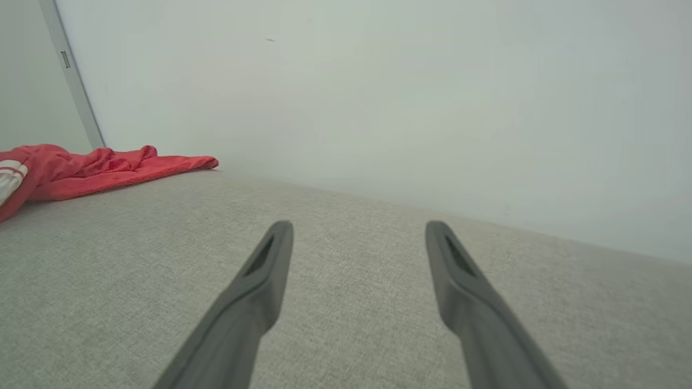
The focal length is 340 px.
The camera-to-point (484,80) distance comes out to 413 millimeters.
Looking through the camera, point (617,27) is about 333 millimeters away.
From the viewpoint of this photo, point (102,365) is 172 millimeters away.
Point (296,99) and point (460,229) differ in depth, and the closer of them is point (460,229).
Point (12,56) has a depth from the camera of 718 millimeters.
